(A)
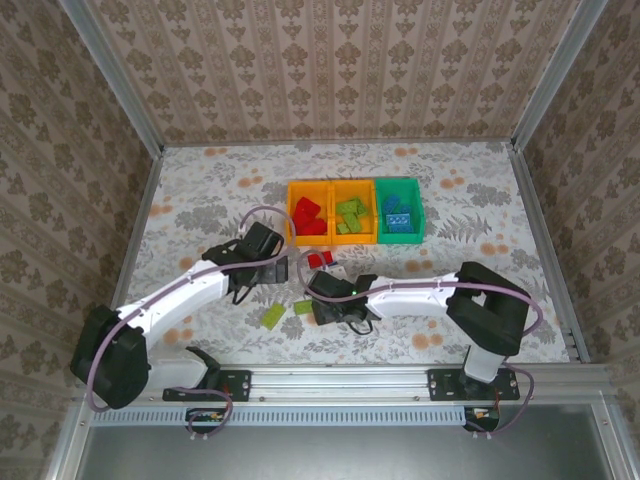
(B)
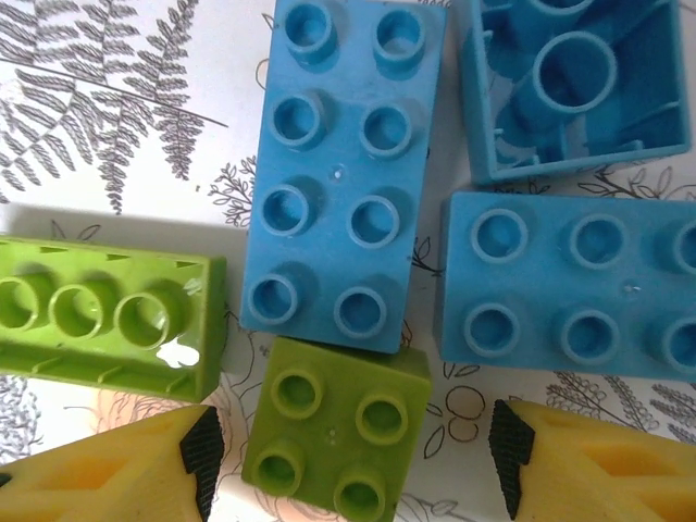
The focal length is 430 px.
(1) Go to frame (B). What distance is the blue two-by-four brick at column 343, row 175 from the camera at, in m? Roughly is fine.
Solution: 0.08
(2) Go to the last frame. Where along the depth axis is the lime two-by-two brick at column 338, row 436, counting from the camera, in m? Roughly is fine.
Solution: 0.08
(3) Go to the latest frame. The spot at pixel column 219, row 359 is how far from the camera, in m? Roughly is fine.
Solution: 0.10
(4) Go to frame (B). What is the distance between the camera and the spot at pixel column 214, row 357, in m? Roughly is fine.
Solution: 0.10
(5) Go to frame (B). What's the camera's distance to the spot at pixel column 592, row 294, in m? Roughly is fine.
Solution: 0.07
